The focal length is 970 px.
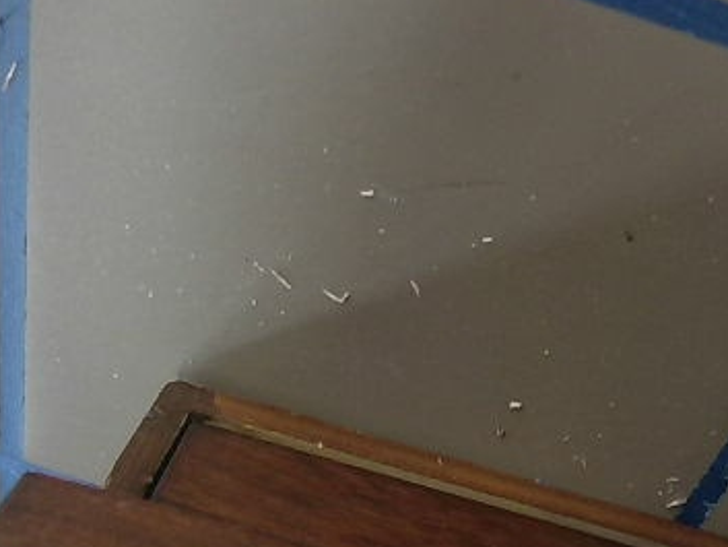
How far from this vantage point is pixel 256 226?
0.948ft

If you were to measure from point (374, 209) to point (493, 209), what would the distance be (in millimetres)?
34

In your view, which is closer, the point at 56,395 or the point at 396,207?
the point at 396,207

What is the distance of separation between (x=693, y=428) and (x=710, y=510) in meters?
0.037

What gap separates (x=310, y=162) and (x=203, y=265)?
0.053 metres

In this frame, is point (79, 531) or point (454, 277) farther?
point (454, 277)

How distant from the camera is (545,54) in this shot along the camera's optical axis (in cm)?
24.2

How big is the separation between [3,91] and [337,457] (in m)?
0.147

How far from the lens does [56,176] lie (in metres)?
0.295

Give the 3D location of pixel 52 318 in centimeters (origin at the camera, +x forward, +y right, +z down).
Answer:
(32.6, -10.3, 1.5)

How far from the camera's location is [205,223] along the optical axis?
292 mm

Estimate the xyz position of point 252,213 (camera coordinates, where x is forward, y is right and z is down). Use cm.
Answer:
(28.7, -3.2, -1.7)

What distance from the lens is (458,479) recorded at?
1.025 ft

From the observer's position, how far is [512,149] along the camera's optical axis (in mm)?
257

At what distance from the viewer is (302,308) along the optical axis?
301mm

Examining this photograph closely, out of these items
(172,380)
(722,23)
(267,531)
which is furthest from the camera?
(172,380)

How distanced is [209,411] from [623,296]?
0.138 m

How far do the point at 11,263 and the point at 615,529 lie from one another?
8.38 inches

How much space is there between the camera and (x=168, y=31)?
262 millimetres

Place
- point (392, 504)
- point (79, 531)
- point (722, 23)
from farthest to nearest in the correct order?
1. point (392, 504)
2. point (79, 531)
3. point (722, 23)

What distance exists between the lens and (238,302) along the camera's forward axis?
0.305m

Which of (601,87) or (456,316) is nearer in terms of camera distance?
(601,87)

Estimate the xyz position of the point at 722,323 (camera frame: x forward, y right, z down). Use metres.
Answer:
(0.271, 0.103, 0.014)
